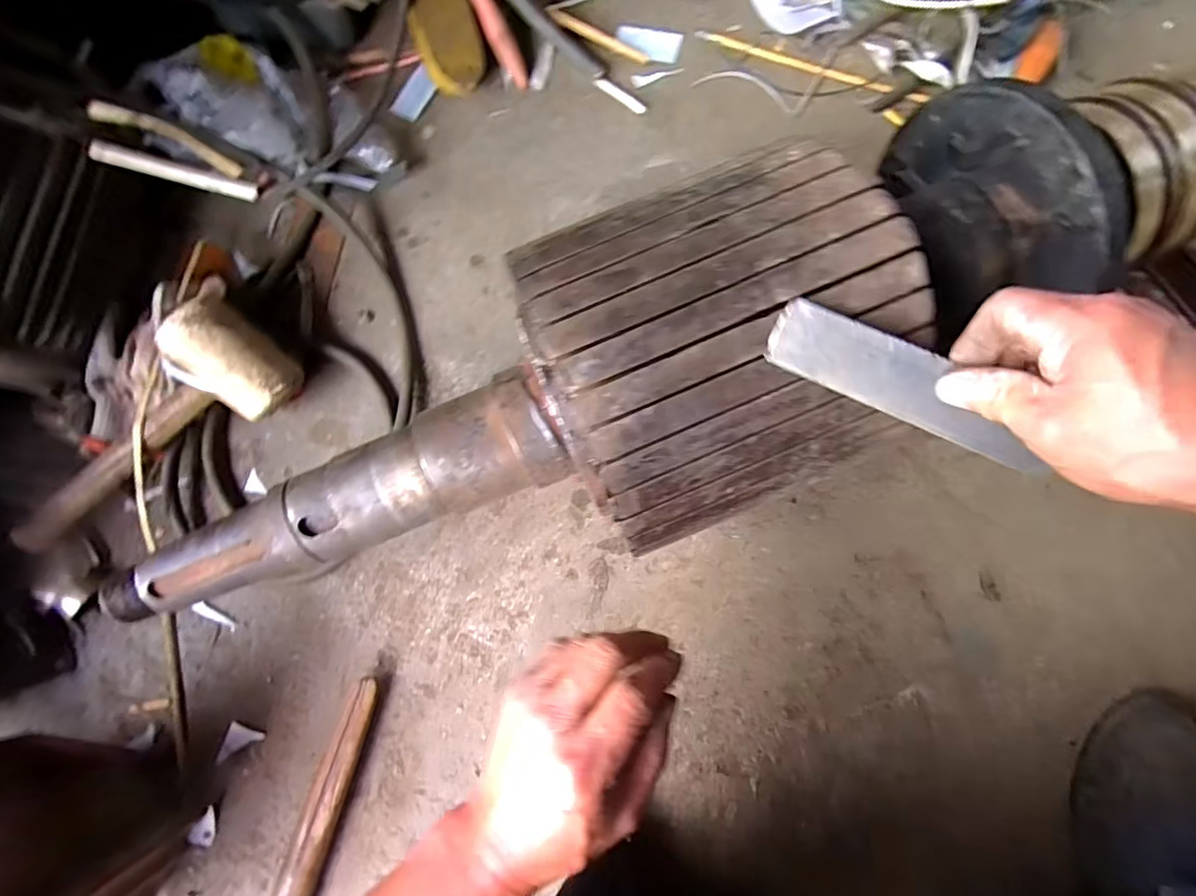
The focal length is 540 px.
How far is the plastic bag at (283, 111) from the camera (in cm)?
54.2
